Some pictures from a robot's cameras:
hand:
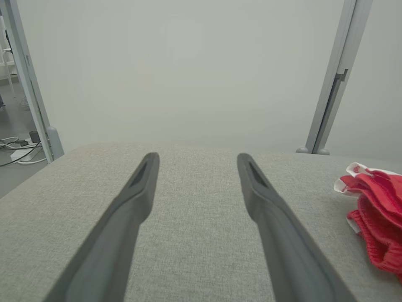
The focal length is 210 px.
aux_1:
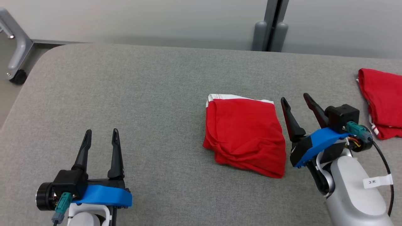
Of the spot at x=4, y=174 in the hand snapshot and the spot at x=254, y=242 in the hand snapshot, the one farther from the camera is the spot at x=4, y=174 in the hand snapshot.
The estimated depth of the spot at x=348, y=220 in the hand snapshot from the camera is 24.7 cm.
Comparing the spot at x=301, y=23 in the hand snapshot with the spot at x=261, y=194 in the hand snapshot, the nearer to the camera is the spot at x=261, y=194 in the hand snapshot.
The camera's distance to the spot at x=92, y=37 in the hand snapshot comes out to 64.1 cm.
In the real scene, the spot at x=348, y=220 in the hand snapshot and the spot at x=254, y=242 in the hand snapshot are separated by 12.4 cm, point to point.
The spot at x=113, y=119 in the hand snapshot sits 77.4 cm from the camera.
